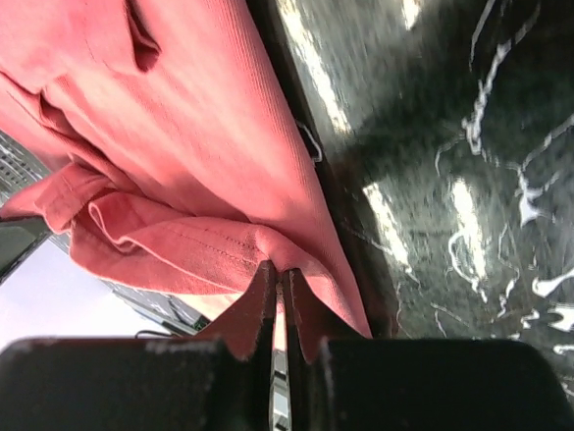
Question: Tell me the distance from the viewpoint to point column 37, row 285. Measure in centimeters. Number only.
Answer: 77.8

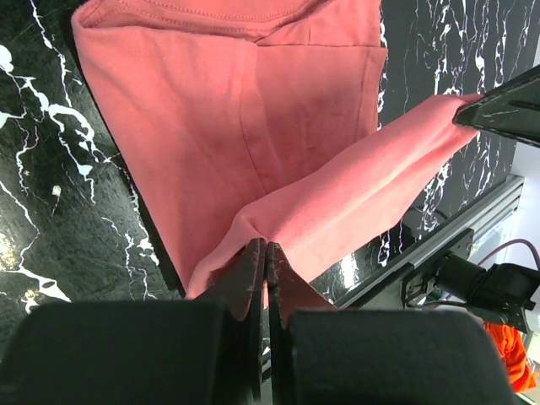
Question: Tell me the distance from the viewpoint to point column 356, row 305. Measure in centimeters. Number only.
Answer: 45.8

